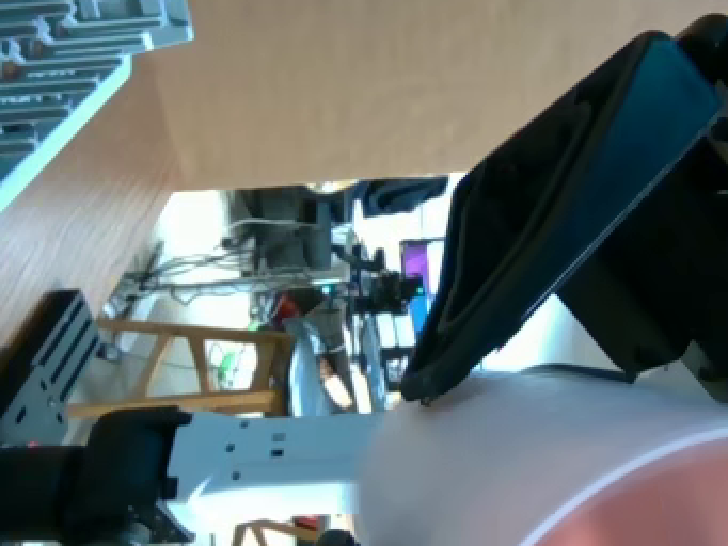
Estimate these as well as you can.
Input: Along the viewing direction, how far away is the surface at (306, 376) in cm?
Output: 233.2
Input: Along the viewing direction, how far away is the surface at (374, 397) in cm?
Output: 327.7
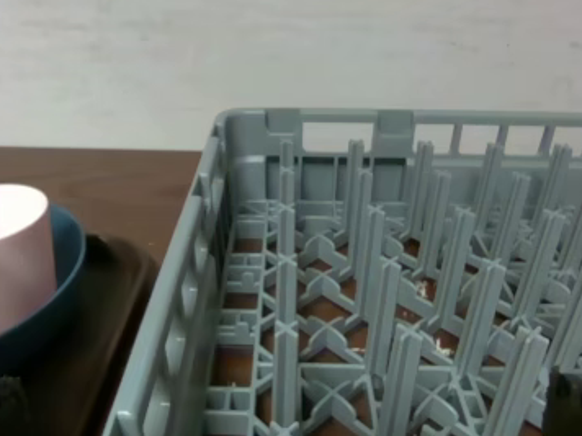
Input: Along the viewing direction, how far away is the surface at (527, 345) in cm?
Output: 23.0
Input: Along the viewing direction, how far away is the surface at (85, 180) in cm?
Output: 54.3
